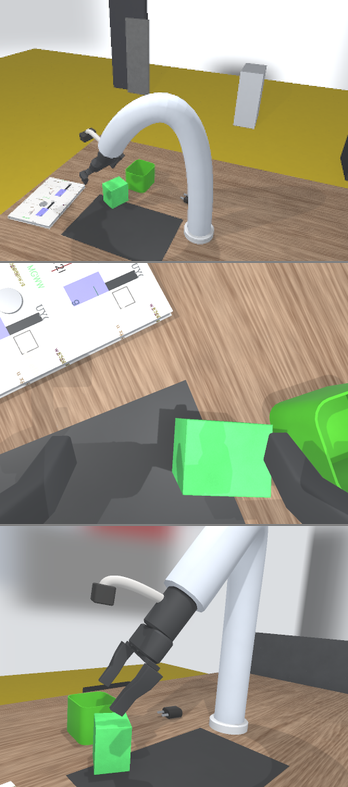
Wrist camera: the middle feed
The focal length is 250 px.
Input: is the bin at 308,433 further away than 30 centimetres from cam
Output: no
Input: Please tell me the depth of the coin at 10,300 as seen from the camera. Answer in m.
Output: 0.230 metres
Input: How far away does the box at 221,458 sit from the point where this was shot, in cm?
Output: 17.9 centimetres
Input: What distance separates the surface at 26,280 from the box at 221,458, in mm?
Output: 240 millimetres
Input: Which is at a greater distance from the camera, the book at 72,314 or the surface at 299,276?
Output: the surface at 299,276
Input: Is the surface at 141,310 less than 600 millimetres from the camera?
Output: yes
